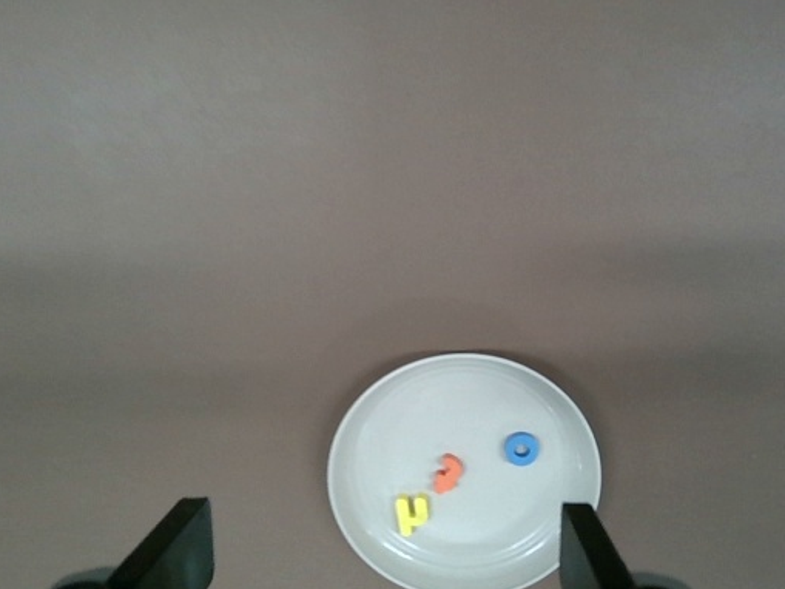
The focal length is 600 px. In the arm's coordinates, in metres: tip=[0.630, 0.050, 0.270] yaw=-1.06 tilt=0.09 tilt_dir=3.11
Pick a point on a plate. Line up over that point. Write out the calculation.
Plate: pixel (466, 406)
Spot straight below the gripper: (429, 309)
Error right in the picture ~ 0.027 m
Error up in the picture ~ -0.072 m
Picture right, in the arm's axes = (cos(yaw), sin(yaw)) = (cos(-1.06), sin(-1.06)) = (0.489, -0.872)
Picture up, in the arm's axes = (-sin(yaw), cos(yaw)) = (0.872, 0.489)
Move = error right * picture right + error up * picture up = 0.027 * (0.489, -0.872) + (-0.072) * (0.872, 0.489) = (-0.050, -0.059) m
New position = tip + move = (0.630, 0.050) + (-0.050, -0.059) = (0.580, -0.009) m
Distance to move = sqrt((-0.050)**2 + (-0.059)**2) = 0.077 m
Lined up before the move (within 0.02 m)? 0.077 >= 0.02, so no
